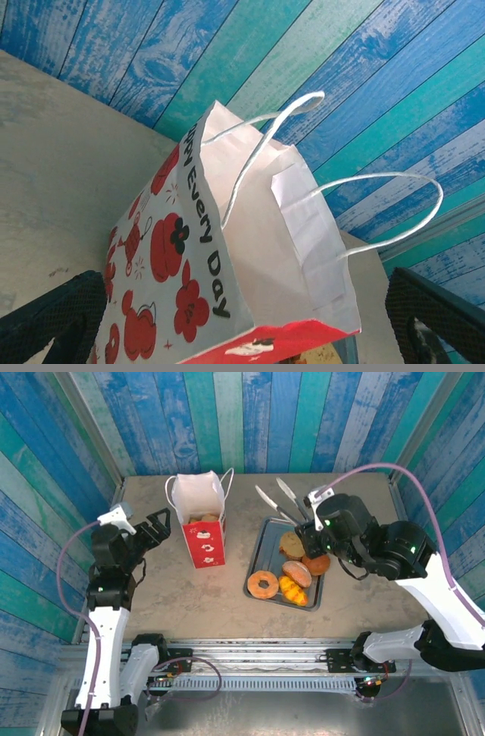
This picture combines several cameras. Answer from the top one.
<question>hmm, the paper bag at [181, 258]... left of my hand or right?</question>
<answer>left</answer>
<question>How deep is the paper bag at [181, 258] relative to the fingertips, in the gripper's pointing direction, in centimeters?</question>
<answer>10.1</answer>
